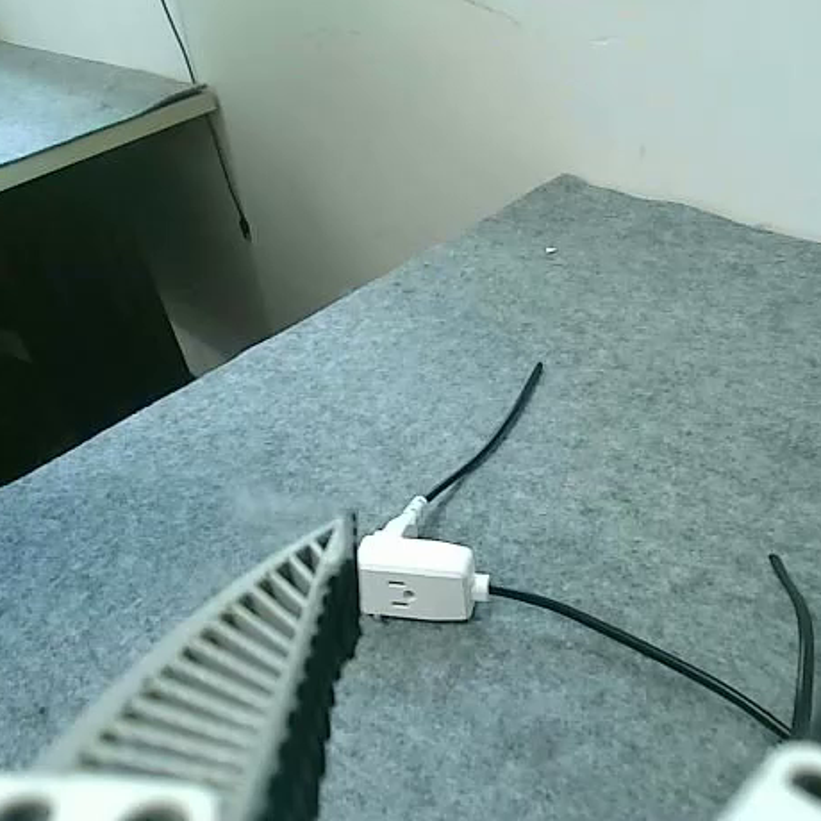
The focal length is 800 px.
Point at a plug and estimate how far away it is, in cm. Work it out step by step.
Location: (413, 579)
Edges: (418, 618), (426, 541)
Apparent size = √((426 − 418)² + (618 − 541)²) = 77 px
Physical size ≈ 3.1 cm
Distance = focal length × physical size / apparent size = 800 × 3.1 / 77 = 32.2 cm
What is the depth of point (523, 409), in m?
0.44
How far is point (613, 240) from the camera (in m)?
0.57
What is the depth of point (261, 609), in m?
0.10
